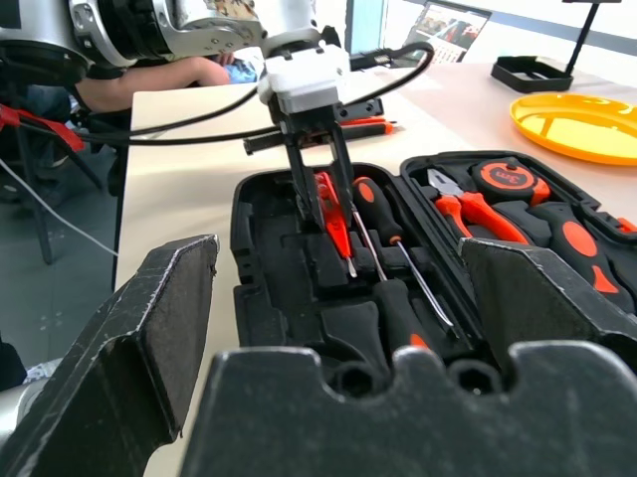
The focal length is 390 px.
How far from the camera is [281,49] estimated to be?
0.259m

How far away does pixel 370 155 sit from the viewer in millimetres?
467

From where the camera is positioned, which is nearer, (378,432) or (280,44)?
(378,432)

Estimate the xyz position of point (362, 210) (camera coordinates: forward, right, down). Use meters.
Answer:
(0.318, 0.041, -0.021)

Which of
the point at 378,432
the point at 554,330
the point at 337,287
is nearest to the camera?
the point at 378,432

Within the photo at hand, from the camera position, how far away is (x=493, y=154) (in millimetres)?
386

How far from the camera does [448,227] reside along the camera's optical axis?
0.957 feet

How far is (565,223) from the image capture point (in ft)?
0.985

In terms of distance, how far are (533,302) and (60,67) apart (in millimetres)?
339

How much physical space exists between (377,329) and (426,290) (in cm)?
4.7

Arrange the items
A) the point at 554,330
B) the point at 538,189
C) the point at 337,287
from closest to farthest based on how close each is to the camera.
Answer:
the point at 554,330 → the point at 337,287 → the point at 538,189

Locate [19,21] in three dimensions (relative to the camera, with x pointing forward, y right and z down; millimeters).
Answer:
(262, -196, -144)

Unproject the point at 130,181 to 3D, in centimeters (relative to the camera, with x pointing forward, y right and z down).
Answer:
(41.2, -19.0, -5.7)

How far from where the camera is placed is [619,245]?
0.294 meters

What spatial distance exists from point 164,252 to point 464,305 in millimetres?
205

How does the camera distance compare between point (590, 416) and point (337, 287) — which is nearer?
point (590, 416)

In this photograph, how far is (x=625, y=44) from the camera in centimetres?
68.6

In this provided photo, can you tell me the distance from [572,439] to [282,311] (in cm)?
21.2

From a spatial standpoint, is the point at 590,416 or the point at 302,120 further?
the point at 302,120

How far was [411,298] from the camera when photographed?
0.254 m

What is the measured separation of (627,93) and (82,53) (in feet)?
2.587

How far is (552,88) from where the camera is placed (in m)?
0.645

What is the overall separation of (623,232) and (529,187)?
0.076 metres
